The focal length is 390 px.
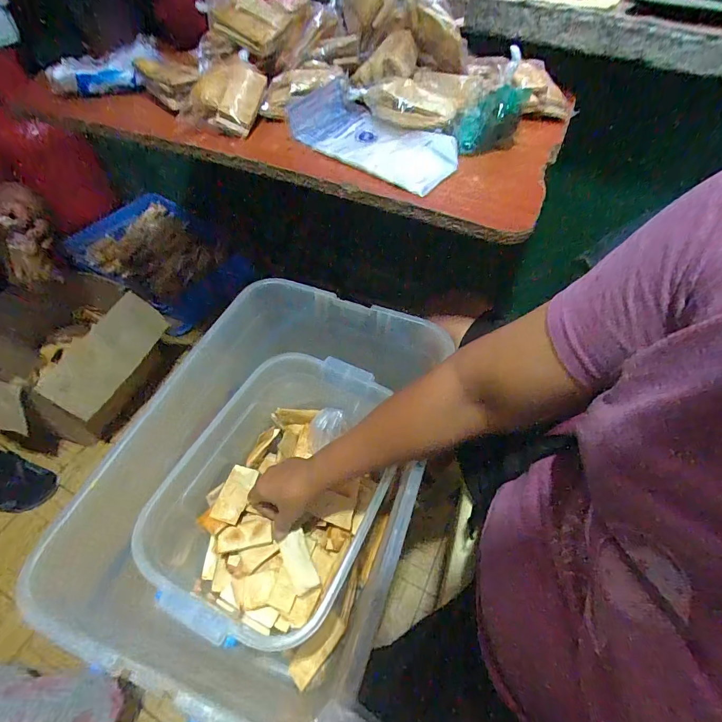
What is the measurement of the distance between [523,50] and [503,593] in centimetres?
69.4

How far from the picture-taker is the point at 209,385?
0.599 meters

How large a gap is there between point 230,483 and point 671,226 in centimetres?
55.7

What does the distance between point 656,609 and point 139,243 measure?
4.695 ft

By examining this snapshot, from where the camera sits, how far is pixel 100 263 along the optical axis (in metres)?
1.274

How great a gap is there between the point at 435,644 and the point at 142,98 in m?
0.737

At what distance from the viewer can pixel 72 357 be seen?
0.852m

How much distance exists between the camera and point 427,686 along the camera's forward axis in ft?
1.080

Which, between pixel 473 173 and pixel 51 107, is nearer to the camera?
pixel 473 173

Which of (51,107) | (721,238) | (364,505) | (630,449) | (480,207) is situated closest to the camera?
(721,238)

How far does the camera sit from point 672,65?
537 mm

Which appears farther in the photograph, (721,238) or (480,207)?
(480,207)

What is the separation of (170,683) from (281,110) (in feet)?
2.010

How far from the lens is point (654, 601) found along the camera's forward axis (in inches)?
7.87

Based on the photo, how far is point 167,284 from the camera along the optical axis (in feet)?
4.398

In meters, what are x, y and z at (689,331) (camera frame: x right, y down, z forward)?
(0.163, -0.015, 0.195)

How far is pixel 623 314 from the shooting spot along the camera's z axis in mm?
235

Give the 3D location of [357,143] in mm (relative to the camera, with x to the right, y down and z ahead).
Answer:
(-4, -261, 471)

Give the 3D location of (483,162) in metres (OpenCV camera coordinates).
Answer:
(0.147, -0.238, 0.472)

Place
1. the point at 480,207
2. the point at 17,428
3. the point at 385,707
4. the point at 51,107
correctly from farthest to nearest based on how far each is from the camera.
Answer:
1. the point at 51,107
2. the point at 17,428
3. the point at 480,207
4. the point at 385,707

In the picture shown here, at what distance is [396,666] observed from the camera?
13.59 inches

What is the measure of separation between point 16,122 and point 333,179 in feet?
4.186

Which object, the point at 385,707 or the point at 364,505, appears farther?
the point at 364,505
